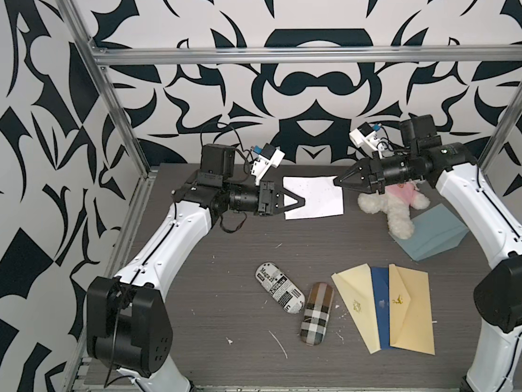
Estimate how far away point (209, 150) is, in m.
0.657
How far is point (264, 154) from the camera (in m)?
0.728
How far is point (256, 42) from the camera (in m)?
0.933
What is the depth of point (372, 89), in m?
1.038
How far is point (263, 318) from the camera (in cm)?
90.6
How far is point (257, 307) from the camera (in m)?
0.923
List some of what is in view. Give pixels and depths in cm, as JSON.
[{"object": "white black patterned glasses case", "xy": [274, 281], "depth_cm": 92.2}, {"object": "brown plaid glasses case", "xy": [315, 319], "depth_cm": 85.9}]
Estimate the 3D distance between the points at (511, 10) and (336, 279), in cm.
79.9
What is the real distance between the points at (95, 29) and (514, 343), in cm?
112.7
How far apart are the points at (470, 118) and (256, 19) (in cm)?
71.1
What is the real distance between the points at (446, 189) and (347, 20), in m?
0.532
